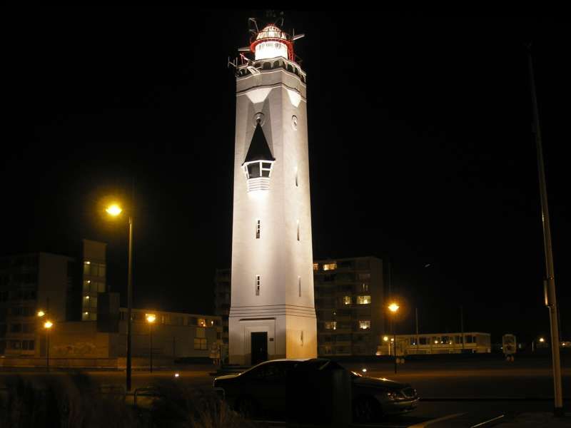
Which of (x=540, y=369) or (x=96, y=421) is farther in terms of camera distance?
(x=540, y=369)

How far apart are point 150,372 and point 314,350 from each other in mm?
12634

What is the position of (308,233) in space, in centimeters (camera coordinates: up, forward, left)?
(-152, 5669, -180)

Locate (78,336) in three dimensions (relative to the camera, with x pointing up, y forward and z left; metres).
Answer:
(-12.84, 76.56, 21.68)

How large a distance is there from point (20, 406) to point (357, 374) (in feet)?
36.6

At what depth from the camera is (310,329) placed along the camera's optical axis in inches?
2197

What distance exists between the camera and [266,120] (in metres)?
55.1

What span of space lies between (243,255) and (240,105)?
11.7m

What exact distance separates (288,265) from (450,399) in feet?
93.9

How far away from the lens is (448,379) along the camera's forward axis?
3678 centimetres

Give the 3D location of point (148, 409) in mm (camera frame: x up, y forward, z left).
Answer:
(-3316, 12352, 2314)

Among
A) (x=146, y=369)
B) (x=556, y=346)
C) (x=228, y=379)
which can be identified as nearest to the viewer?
(x=556, y=346)

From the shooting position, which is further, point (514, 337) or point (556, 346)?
point (514, 337)

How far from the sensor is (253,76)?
56344 mm

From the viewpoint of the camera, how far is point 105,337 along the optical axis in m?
74.8

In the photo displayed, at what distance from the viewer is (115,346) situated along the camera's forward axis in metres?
75.8

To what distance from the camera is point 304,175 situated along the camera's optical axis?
5650cm

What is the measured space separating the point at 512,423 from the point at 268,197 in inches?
1494

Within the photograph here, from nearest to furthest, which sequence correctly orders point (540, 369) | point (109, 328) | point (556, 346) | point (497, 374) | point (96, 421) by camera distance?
1. point (96, 421)
2. point (556, 346)
3. point (497, 374)
4. point (540, 369)
5. point (109, 328)

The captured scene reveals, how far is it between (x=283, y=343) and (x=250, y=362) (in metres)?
3.05

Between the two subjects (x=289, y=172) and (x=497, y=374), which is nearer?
(x=497, y=374)

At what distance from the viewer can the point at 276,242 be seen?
174ft

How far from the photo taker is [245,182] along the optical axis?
5456 cm
